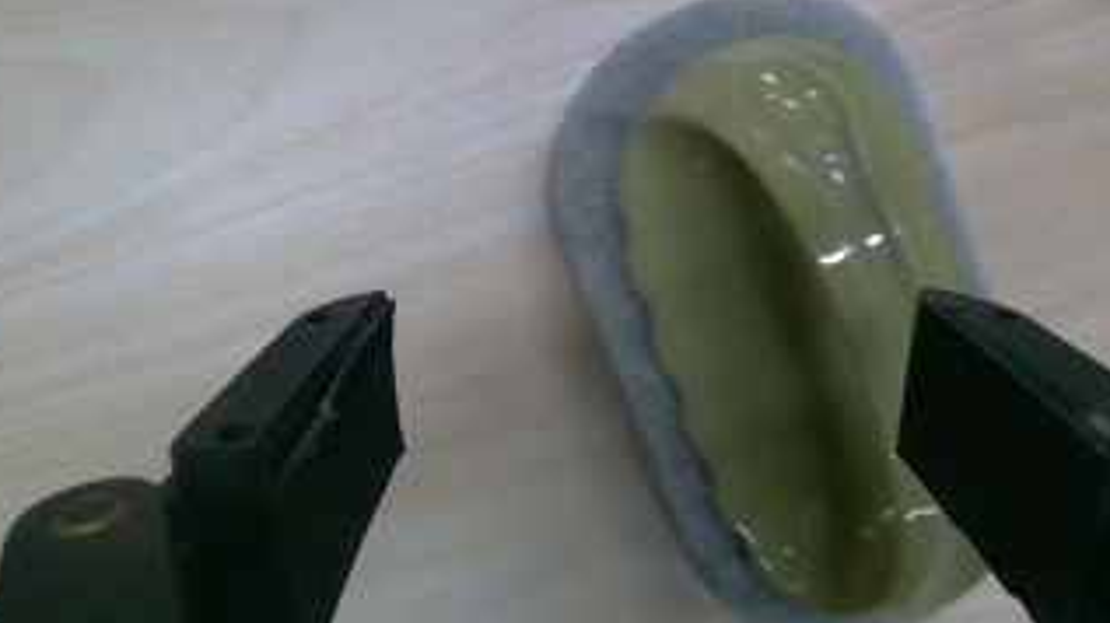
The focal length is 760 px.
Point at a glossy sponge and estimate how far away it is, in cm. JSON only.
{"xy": [754, 211], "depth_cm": 13.8}
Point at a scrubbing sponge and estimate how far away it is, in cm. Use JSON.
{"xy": [733, 19], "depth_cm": 16.0}
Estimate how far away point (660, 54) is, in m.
0.15
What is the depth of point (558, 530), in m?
0.17
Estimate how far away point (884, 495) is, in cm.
13.3
